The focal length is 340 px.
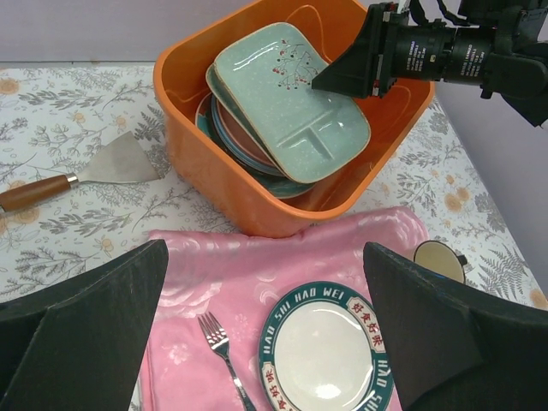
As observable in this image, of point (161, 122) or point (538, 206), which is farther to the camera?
point (538, 206)

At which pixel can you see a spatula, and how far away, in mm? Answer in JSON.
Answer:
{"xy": [76, 175], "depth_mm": 445}

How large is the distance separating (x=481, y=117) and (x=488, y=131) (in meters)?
0.04

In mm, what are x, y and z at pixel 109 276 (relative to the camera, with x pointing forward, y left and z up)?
(99, 47, -20)

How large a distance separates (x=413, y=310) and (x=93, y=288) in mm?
91

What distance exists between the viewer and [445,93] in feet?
2.62

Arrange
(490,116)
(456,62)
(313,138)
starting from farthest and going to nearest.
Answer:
(490,116), (313,138), (456,62)

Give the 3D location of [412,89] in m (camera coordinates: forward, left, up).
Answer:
(0.533, -0.232, 0.191)

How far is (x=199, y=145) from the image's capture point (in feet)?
1.18

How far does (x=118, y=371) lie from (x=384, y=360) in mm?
458

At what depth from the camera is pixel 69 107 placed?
0.49 m

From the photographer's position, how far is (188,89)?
469 mm

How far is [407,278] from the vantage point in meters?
0.10

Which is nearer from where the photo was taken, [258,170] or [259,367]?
[259,367]

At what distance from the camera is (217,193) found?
0.43 m

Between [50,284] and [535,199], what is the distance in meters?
0.85

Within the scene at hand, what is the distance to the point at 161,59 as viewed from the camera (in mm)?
370

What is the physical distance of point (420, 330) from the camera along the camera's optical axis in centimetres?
9.4
